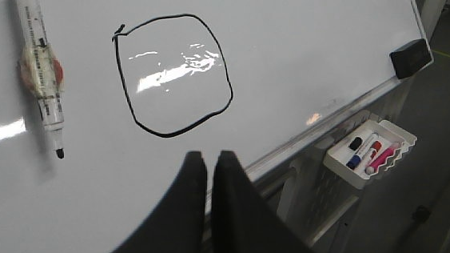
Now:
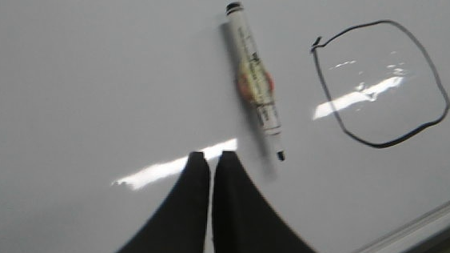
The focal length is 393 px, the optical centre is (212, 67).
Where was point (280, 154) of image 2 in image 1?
[59, 151]
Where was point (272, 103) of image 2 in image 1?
[57, 96]
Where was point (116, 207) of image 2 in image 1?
out of view
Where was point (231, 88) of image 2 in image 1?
[10, 75]
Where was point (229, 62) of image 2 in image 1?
[11, 44]
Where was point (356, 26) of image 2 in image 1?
[161, 17]
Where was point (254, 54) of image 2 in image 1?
[41, 39]
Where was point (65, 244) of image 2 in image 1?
out of view
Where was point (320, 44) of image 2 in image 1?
[122, 32]
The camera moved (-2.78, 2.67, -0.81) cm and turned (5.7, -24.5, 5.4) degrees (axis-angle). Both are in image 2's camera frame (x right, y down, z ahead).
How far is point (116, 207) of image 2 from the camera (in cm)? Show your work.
Match in image 1: out of view, so can't triangulate
Depth ~ 28.1 cm
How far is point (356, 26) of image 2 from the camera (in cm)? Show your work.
Match in image 1: (161, 17)
Lens distortion: small
With the camera's turn undone = (161, 17) rotated by (-5.7, 24.5, -5.4) degrees = (330, 53)
Disparity in y = 53 - 26 = 27 px
Pixels from centre = 53 - 67 = -14 px
Depth = (focal length * move down - pixels from centre * move ahead) / disparity = (393 * 2.67 - (-14) * (-0.81)) / 27 = (1049.31 - 11.34) / 27 = 1037.97 / 27 = 38.4 cm
